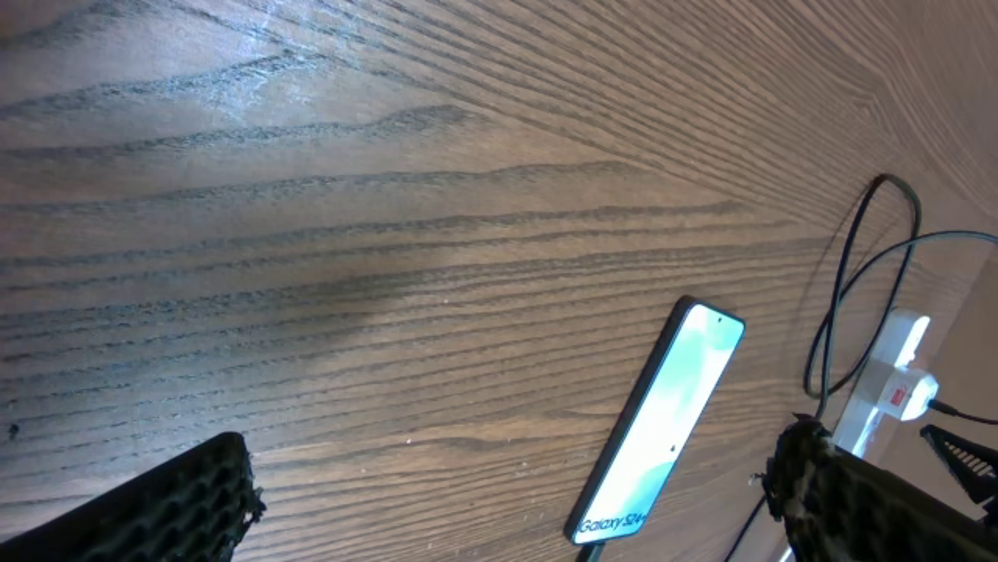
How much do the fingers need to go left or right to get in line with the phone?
right: 0.113 m
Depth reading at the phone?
0.283 m
